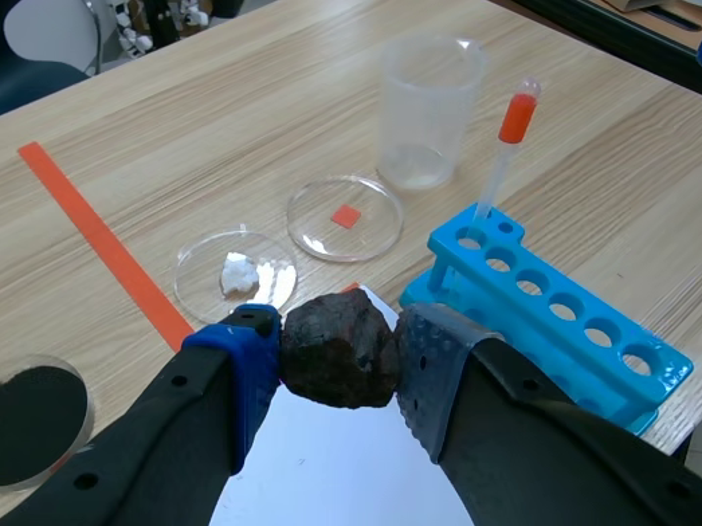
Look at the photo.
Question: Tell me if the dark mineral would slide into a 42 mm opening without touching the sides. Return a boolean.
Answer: true

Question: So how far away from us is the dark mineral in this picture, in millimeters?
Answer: 136 mm

